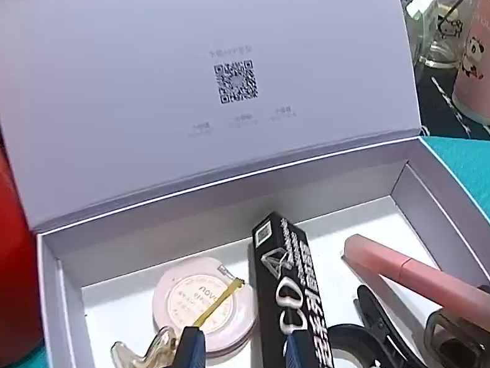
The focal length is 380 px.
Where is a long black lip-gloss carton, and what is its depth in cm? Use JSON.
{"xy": [290, 303], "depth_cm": 16.6}
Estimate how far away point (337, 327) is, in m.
0.179
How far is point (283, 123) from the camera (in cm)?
17.9
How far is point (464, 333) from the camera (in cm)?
15.7
